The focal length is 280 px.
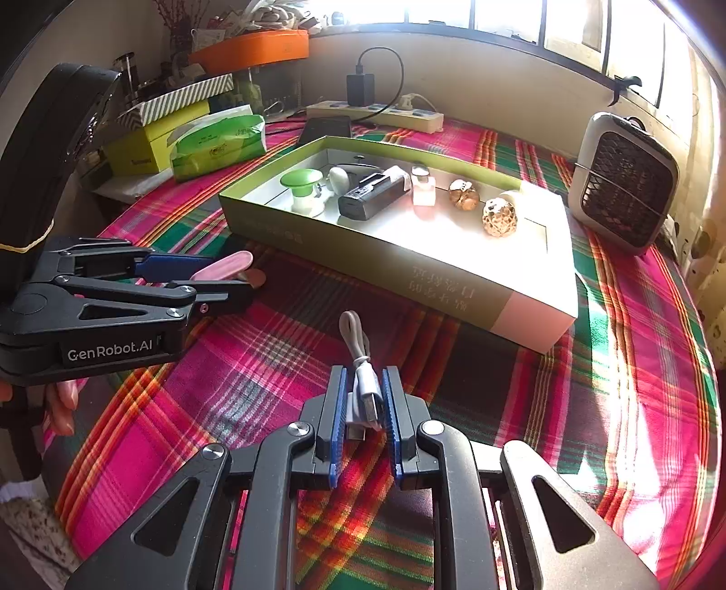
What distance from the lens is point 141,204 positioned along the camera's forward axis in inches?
10.72

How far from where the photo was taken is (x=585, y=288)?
165 mm

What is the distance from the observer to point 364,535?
0.274 ft

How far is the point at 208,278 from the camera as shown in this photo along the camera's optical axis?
0.14 m

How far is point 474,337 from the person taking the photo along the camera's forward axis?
14.3 centimetres

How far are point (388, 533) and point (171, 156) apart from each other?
17.04 inches

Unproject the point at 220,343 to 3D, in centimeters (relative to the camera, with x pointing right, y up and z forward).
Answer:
(-7.9, -2.2, 14.2)

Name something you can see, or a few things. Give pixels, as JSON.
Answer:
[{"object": "grey cable", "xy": [363, 372]}]

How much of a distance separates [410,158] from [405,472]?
0.25m

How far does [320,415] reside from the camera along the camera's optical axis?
0.09 m

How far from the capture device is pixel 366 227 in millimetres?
202

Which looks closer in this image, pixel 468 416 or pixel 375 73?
pixel 468 416

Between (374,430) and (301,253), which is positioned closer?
(374,430)

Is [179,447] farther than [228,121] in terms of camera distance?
No

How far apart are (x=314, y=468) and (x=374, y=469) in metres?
0.05

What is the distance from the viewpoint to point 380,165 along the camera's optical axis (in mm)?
252

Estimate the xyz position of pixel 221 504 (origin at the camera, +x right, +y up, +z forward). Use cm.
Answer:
(-3.6, -5.2, 5.2)
